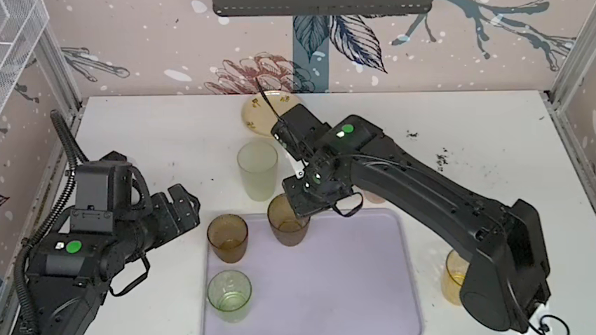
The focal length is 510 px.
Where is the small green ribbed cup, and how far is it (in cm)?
(228, 290), 90.7 cm
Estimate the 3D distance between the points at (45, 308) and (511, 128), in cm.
102.9
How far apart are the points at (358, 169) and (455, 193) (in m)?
0.114
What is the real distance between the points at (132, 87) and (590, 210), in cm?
105.3
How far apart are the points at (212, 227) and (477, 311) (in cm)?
49.6
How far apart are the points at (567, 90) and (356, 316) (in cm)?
76.8
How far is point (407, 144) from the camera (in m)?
1.150
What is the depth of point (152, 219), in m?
0.690
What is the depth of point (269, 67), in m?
1.213
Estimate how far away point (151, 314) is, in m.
0.875
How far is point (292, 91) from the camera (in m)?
1.255
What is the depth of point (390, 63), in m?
1.208
